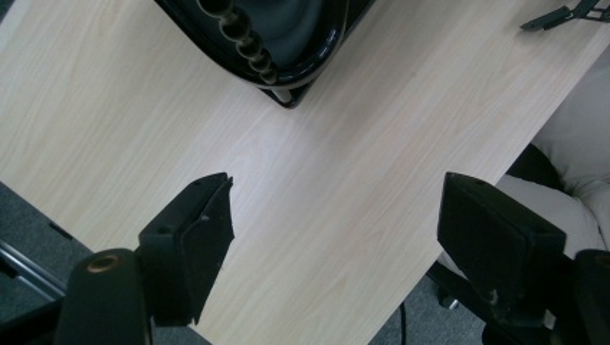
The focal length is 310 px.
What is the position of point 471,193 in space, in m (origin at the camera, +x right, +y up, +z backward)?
(0.044, -0.005, -0.083)

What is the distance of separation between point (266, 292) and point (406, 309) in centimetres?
83.4

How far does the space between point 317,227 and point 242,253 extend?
0.317ft

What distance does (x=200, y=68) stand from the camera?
36.9 centimetres

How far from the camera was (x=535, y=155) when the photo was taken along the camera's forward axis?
1.717ft

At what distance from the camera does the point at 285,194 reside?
0.371m

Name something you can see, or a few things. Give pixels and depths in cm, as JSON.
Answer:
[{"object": "rack", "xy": [288, 43], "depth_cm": 26.4}]

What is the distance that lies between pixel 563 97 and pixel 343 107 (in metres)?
0.243

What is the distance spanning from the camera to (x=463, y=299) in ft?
1.709

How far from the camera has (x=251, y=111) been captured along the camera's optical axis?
368 millimetres

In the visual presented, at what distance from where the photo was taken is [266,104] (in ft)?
1.201

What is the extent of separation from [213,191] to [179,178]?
0.320 m

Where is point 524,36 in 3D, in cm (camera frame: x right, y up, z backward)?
(24.3, 15.1, -34.3)

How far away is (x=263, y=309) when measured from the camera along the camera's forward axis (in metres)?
0.382

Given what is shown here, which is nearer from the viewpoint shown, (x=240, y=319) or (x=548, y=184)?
(x=240, y=319)

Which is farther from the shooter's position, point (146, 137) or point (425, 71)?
point (146, 137)

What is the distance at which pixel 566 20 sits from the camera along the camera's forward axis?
0.317 metres

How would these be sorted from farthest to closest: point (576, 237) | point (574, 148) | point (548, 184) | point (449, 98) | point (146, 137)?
point (548, 184) → point (574, 148) → point (576, 237) → point (146, 137) → point (449, 98)
